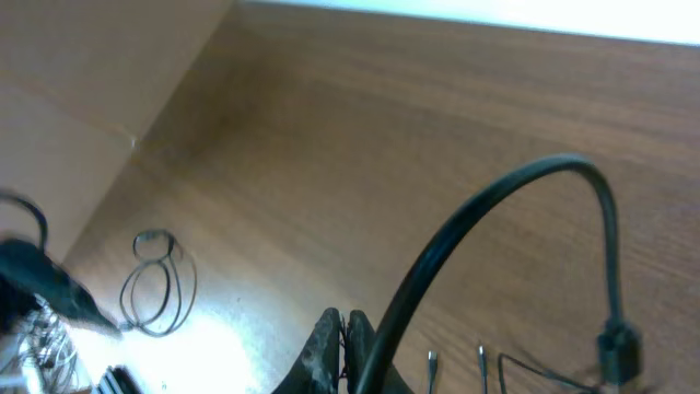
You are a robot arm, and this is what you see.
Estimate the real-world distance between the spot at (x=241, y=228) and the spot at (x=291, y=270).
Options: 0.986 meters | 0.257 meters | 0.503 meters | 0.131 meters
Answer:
0.131 meters
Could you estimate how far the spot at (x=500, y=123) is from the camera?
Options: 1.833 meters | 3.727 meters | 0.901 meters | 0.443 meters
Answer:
0.443 meters
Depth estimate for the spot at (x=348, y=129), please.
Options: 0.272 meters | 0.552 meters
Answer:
0.552 meters
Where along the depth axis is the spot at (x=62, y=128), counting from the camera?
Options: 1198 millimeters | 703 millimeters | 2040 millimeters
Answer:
703 millimeters
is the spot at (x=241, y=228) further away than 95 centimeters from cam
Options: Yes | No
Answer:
No
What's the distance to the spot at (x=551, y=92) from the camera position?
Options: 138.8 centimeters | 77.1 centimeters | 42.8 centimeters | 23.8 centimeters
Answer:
42.8 centimeters
